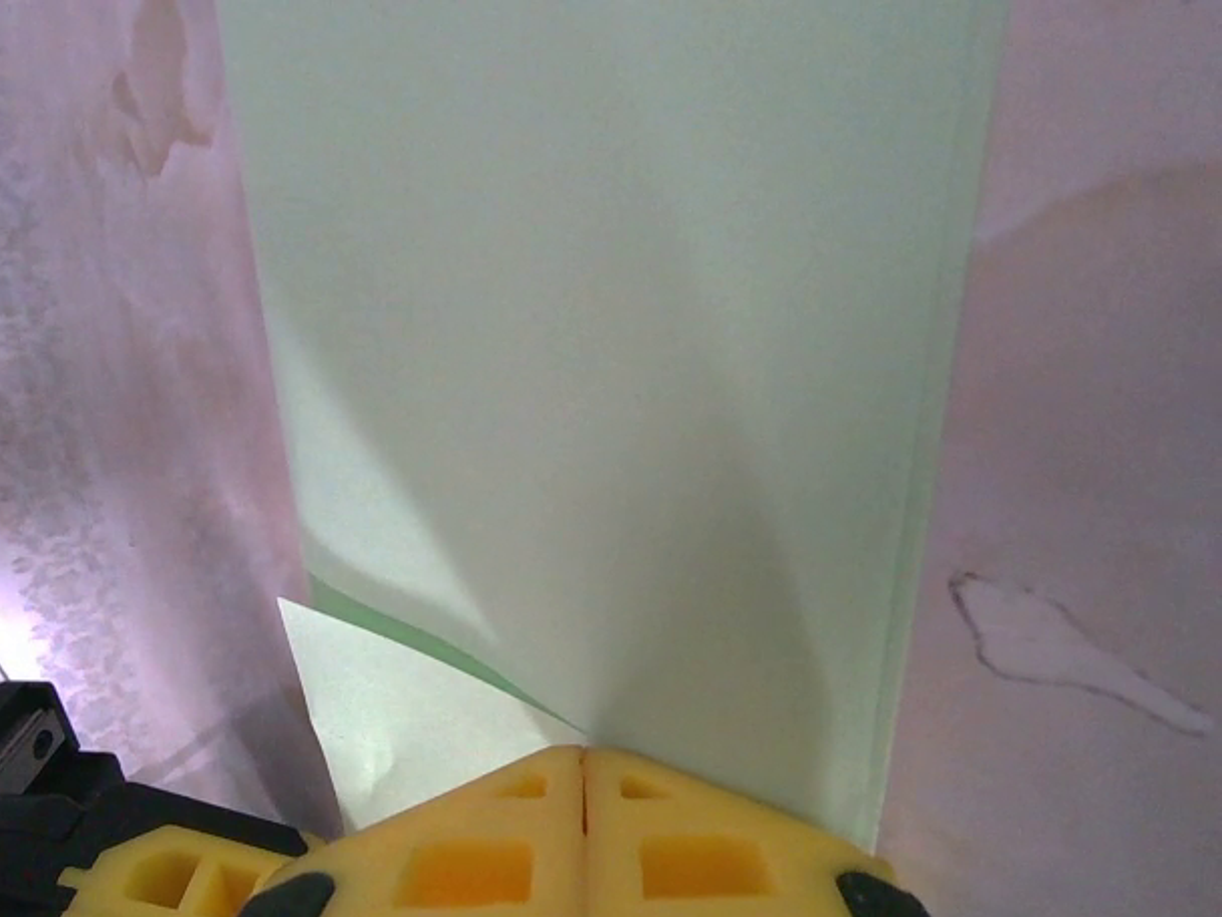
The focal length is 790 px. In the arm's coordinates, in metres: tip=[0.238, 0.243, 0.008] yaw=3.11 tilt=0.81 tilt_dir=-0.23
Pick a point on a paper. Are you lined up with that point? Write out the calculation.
Paper: pixel (620, 362)
Going straight down, the gripper lands at: (595, 783)
Offset right in the picture ≈ 0.003 m
Offset up in the picture ≈ 0.050 m
Picture right, in the arm's axes = (cos(yaw), sin(yaw)) = (cos(3.11), sin(3.11)) = (-1.000, 0.032)
Picture up, in the arm's axes = (-sin(yaw), cos(yaw)) = (-0.032, -1.000)
Move = offset right × picture right + offset up × picture up = 0.003 × (-1.000, 0.032) + 0.050 × (-0.032, -1.000) = (-0.005, -0.050) m
New position = tip + move = (0.238, 0.243) + (-0.005, -0.050) = (0.233, 0.193) m
Length of the move = √((-0.005)² + (-0.050)²) = 0.050 m
Lined up (within 0.02 m)? 0.050 ≥ 0.02, so no
